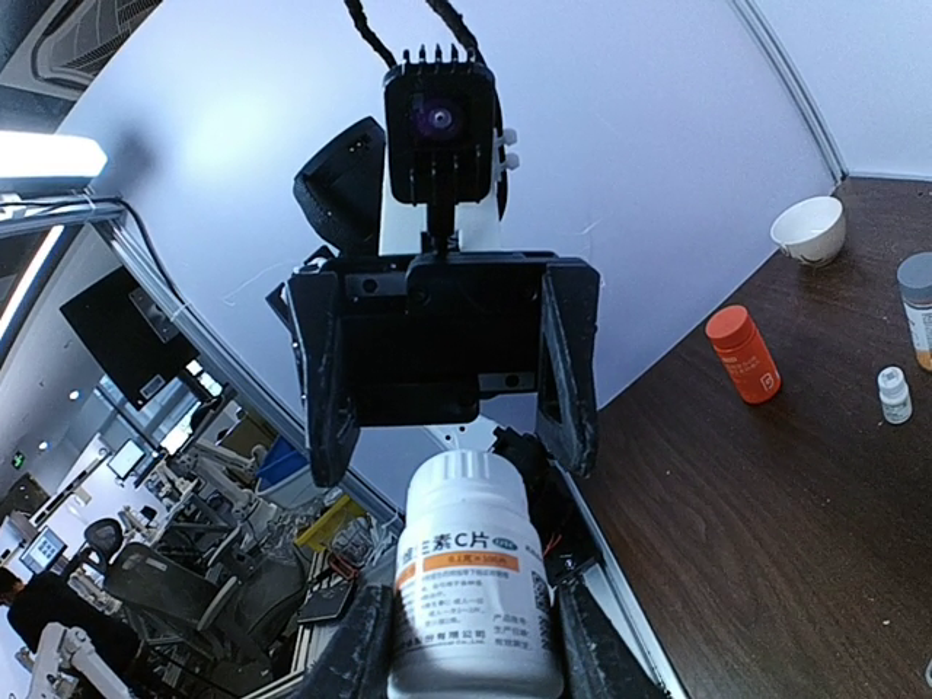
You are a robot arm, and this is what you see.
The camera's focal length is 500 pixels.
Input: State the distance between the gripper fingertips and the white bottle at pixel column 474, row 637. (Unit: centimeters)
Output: Straight-line range from the fingertips to the white bottle at pixel column 474, row 637: 2.1cm.
